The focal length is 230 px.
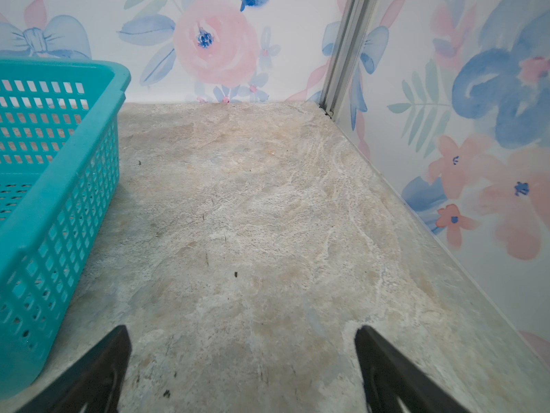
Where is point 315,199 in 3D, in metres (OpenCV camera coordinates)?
(0.048, -0.009, 0.291)

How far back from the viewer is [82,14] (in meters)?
0.314

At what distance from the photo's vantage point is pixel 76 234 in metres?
0.160

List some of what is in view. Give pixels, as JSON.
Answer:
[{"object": "teal perforated plastic basket", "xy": [76, 200]}]

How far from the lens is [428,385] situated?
71 mm

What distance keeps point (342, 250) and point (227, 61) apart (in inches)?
14.12

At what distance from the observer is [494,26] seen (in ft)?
0.817

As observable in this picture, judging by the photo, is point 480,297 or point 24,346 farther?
point 480,297

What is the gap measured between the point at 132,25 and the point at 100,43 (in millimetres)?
60

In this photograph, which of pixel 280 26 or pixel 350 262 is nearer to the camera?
pixel 350 262

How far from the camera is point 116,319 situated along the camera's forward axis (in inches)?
6.45

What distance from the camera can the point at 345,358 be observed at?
6.99 inches

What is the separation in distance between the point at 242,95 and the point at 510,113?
375mm

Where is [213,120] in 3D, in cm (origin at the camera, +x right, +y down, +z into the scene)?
(-10.2, -13.1, 37.3)

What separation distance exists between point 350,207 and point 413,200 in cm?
11.3

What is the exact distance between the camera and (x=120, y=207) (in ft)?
0.742

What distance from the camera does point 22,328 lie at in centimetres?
11.8

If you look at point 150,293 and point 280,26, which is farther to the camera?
point 280,26
